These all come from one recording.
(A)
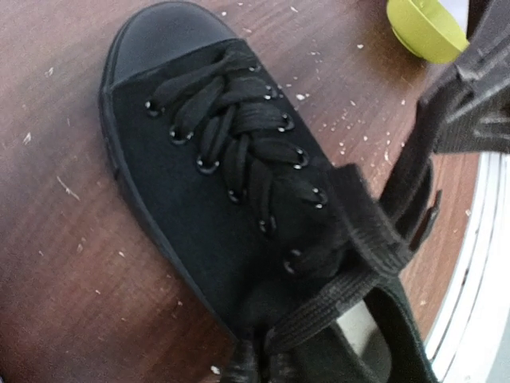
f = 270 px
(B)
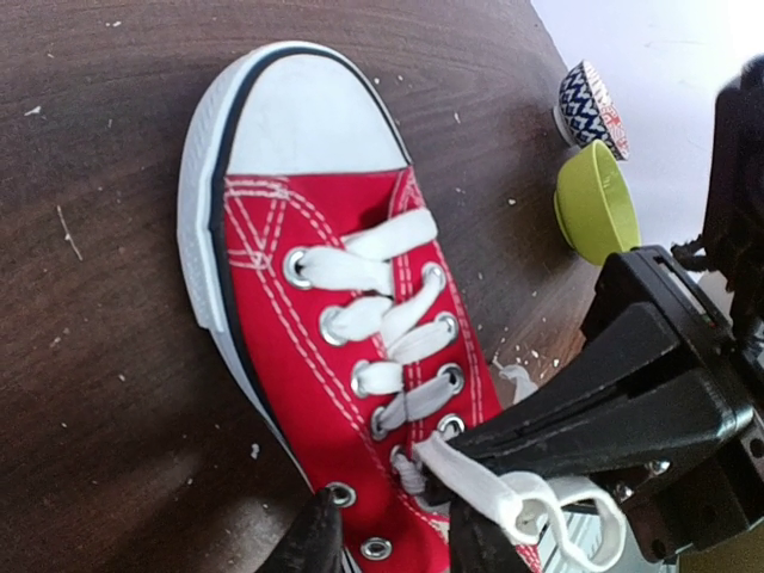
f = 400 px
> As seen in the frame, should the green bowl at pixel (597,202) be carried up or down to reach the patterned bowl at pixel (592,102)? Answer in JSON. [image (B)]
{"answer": "up"}
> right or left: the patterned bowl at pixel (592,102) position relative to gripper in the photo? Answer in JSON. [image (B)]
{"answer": "right"}
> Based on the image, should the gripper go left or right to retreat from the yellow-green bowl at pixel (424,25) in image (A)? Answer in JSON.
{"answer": "left"}
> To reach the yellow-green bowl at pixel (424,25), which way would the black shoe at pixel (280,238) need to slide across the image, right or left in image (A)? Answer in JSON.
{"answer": "right"}
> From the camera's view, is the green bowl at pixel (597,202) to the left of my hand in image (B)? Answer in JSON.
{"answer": false}
